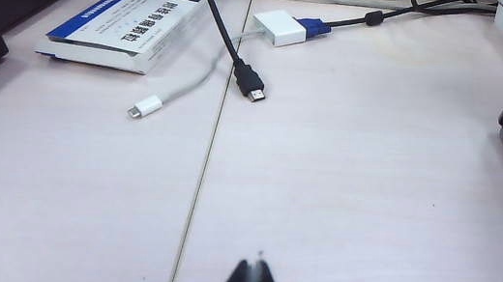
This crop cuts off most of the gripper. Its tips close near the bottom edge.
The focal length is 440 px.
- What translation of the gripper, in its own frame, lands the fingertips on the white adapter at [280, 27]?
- Left: 1.2 cm, down: 8.4 cm and forward: 39.8 cm.
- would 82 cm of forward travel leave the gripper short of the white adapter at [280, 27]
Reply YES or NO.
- NO.
